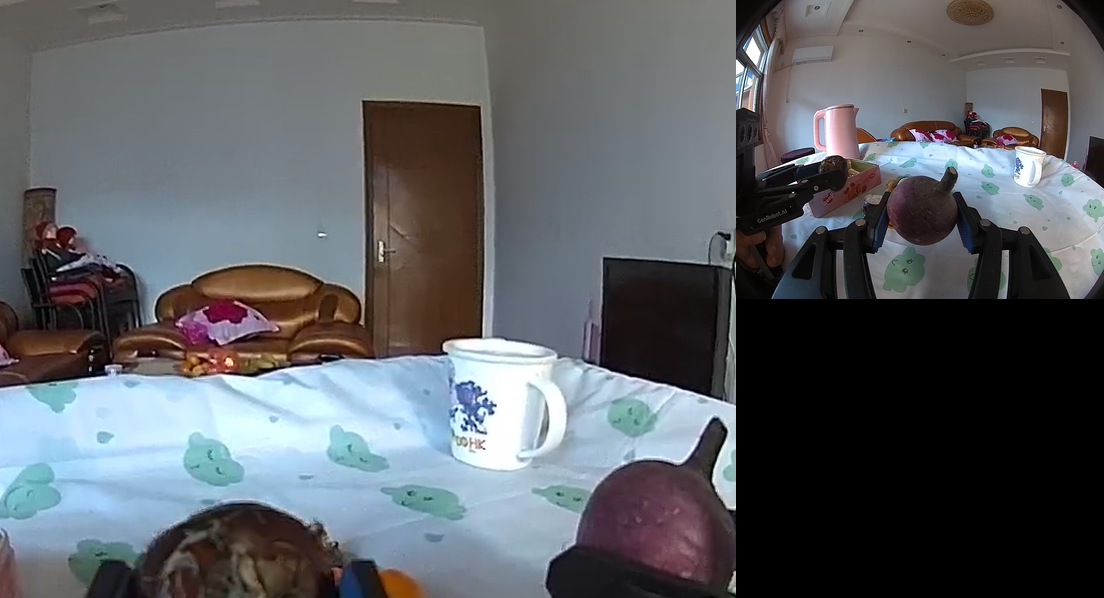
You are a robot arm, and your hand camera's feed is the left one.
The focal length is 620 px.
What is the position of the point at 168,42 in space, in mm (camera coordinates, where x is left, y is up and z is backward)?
(1422, 2069, -4373)

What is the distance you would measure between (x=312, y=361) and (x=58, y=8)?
3034 millimetres

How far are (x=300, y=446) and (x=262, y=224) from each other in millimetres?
4060

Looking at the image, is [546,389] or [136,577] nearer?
[136,577]

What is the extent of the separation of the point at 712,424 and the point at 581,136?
310.0 centimetres

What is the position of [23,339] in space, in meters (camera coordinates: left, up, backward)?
(1.989, -0.183, -3.201)

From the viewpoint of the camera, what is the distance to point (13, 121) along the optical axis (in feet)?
13.35

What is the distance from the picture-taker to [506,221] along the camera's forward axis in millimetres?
4317

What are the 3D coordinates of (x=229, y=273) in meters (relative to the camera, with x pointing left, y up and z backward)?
(0.921, 0.182, -4.097)

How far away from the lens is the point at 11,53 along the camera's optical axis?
13.019ft

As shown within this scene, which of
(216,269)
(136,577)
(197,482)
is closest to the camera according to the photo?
(136,577)

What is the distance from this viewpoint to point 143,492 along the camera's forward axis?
15.63 inches

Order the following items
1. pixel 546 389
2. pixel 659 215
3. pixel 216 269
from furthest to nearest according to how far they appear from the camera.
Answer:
pixel 216 269, pixel 659 215, pixel 546 389

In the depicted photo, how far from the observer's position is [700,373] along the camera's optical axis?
1519 millimetres

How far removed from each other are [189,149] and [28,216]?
4.497 ft

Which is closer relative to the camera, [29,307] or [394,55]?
[29,307]

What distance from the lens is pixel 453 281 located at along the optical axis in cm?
459.7

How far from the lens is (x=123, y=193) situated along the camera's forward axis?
4.38 meters

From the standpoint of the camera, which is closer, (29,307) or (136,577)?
(136,577)

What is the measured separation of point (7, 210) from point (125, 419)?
4.34m

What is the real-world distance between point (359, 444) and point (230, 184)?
4140 mm

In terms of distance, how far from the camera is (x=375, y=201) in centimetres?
453.4

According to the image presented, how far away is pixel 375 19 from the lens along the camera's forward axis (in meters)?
4.47
